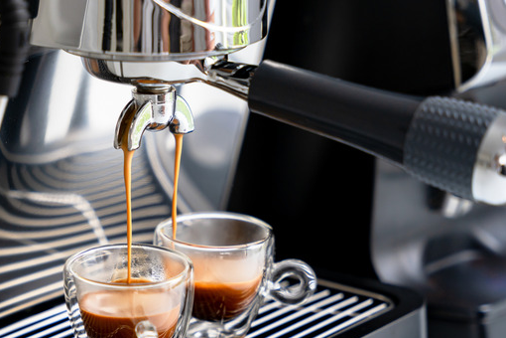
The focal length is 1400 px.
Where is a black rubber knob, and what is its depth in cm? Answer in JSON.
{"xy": [446, 142], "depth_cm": 59.9}
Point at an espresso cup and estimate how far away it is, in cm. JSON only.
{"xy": [233, 271], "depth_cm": 77.5}
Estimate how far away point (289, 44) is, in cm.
92.3
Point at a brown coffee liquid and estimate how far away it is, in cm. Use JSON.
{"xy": [129, 206], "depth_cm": 71.7}
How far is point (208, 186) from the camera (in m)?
0.93
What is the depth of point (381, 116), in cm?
62.0
